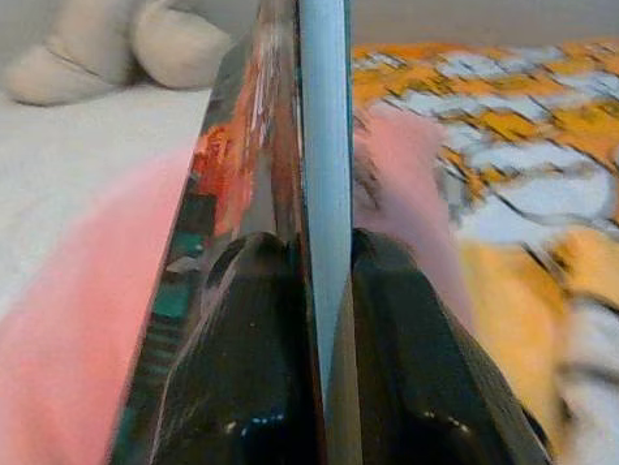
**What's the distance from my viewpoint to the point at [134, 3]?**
39.3 inches or so.

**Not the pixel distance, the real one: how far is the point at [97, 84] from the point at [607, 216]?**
About 36.4 inches.

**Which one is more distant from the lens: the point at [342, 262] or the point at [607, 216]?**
The point at [607, 216], by depth.

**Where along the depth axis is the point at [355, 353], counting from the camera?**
About 3.0 inches.

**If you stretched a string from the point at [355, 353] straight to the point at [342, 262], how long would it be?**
Best guess: 0.5 inches.

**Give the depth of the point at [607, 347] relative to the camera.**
About 11.2 inches.

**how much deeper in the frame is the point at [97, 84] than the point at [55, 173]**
14.1 inches, approximately.

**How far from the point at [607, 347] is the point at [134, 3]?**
Roughly 39.5 inches in a straight line.

